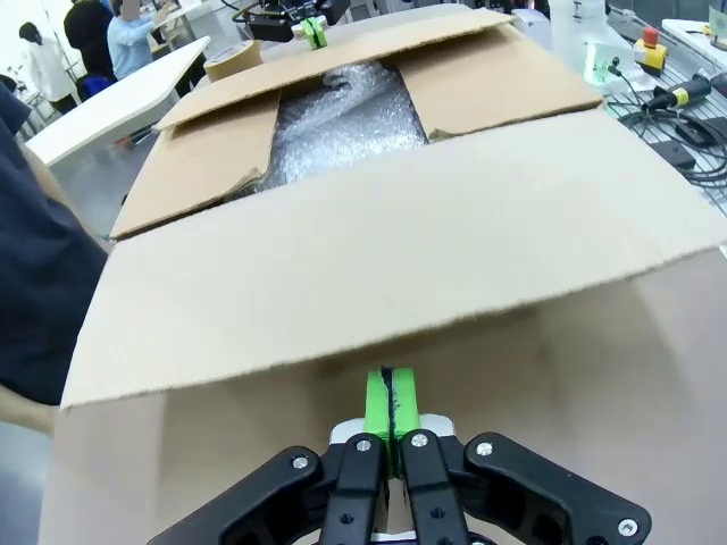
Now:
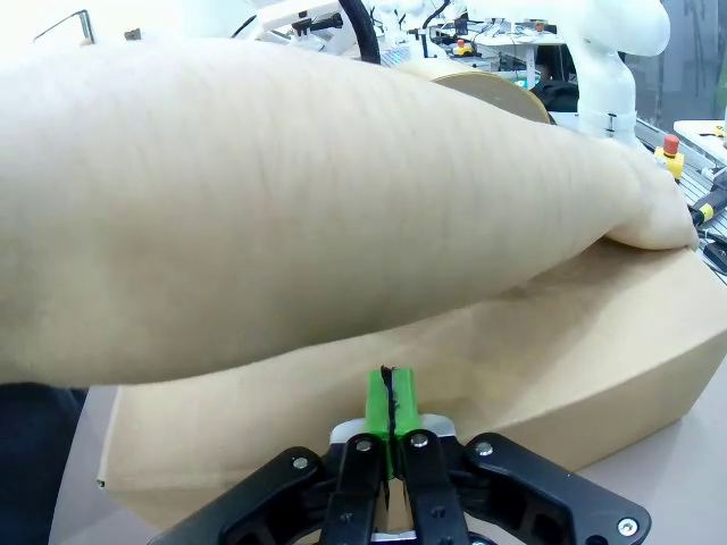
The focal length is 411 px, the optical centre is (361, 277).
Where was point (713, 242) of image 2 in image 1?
[686, 122]
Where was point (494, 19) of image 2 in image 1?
out of view
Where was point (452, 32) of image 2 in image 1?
out of view
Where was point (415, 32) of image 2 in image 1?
out of view
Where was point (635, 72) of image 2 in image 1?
out of view
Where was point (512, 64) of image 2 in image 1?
out of view
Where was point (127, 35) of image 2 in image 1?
out of view
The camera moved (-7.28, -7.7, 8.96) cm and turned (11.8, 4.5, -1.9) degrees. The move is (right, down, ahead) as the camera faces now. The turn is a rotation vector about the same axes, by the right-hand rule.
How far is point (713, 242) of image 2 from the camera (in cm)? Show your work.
In image 1: (686, 122)
Lens distortion: too large to triangulate
Estimated depth: about 51.6 cm
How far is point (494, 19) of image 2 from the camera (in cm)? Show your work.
In image 1: out of view, so can't triangulate
Estimated depth: about 181.4 cm
